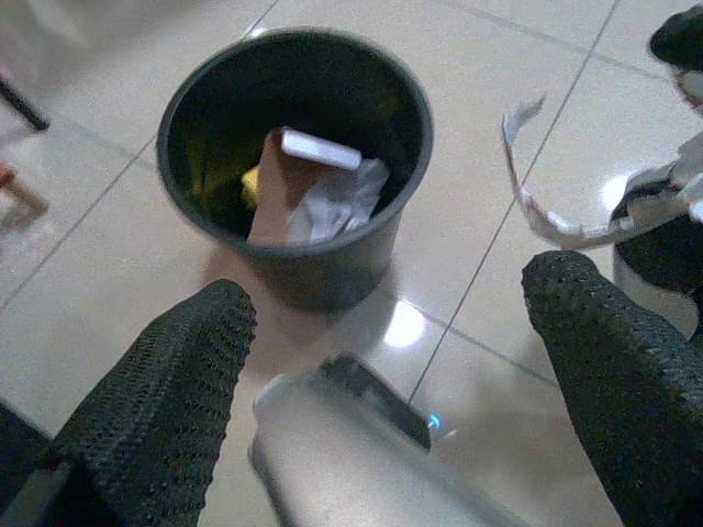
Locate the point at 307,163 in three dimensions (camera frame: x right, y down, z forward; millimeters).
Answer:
(-57, -118, 523)

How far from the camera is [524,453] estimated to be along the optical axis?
1.731ft

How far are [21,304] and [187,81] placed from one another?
44.7 centimetres

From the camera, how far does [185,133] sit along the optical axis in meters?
0.438

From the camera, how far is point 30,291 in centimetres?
64.0

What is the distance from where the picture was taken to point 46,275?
2.126 feet

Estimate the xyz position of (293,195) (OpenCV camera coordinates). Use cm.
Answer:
(-7.4, -8.1, 53.5)

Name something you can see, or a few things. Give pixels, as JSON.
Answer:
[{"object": "bin", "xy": [298, 257]}]

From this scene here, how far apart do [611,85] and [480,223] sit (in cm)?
35.2

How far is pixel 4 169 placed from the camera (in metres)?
0.602

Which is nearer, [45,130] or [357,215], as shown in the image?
[357,215]

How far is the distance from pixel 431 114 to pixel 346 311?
29.2cm

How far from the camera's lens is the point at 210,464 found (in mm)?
79

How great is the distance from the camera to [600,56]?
29.61 inches

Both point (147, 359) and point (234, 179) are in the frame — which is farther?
point (234, 179)

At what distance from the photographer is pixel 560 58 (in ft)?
2.471

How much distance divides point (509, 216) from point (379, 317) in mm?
240

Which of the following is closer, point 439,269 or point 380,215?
point 380,215
